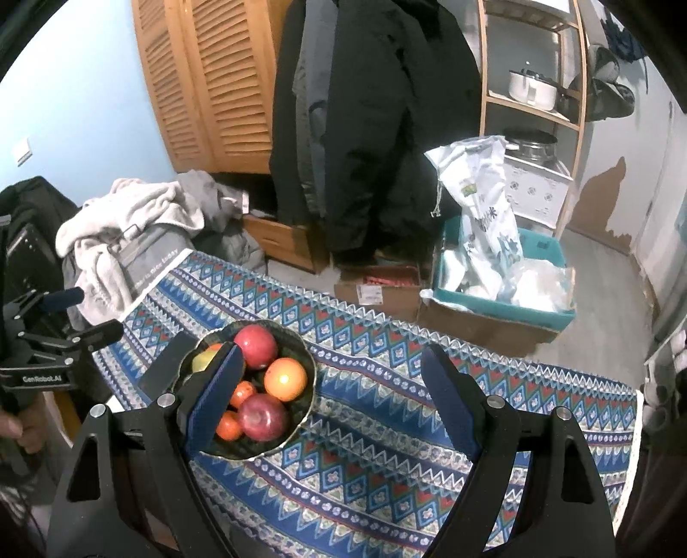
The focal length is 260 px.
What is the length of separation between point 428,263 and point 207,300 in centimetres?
67.3

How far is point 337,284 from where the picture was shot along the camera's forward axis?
0.798m

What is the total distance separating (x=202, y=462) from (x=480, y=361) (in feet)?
1.477

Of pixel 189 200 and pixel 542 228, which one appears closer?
pixel 542 228

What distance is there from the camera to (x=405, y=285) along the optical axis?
0.760 meters

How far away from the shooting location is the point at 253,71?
1.787 ft

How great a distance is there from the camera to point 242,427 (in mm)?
297

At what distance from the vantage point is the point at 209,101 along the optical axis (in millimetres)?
678

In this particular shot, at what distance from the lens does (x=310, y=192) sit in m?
0.658

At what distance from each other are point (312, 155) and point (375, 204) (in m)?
0.198

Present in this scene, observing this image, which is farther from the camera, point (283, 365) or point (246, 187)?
point (246, 187)

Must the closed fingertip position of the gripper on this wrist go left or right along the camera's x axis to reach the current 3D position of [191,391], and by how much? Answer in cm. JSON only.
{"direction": "left", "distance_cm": 5.0}

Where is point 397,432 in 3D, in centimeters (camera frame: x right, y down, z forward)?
(8.9, 21.2, 31.1)

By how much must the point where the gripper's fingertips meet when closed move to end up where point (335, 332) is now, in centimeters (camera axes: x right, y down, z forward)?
(0.3, 5.7, 31.6)

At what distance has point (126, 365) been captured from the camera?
41.9cm

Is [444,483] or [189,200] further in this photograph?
[189,200]

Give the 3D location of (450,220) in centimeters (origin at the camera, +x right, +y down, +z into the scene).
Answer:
(29.9, -14.5, 61.3)

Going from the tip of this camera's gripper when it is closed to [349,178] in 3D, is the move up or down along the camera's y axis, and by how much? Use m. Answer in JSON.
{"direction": "up", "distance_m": 0.244}

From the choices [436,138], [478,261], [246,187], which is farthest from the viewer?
[246,187]

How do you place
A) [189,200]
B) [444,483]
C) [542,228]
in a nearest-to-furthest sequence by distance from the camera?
[444,483] < [542,228] < [189,200]

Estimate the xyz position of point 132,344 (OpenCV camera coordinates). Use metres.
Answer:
(-0.450, 0.150, 0.460)

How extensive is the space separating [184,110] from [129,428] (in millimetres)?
1096

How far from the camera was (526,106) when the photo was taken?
42.6cm

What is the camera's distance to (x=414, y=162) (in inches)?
21.03

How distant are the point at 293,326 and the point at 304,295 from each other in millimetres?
64

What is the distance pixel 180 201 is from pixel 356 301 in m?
0.617

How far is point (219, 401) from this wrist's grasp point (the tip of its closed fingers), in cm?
6.3
